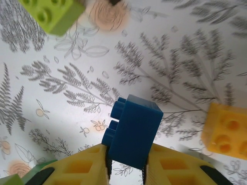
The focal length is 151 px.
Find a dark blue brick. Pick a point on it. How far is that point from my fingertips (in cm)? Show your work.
Where the fingertips would meet: at (126, 149), depth ≈ 9.3 cm
Dark blue brick: at (134, 131), depth ≈ 7.5 cm
Ahead = object depth - fingertip depth = 7.5 - 9.3 = -1.8 cm
Right of the fingertips ≈ 0.4 cm
Down from the fingertips ≈ -1.6 cm
Total distance = √(ahead² + right² + down²) = √((-1.8)² + 0.4² + (-1.6)²) = 2.4 cm
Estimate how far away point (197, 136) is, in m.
0.124
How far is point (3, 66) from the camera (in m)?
0.148
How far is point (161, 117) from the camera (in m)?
0.074
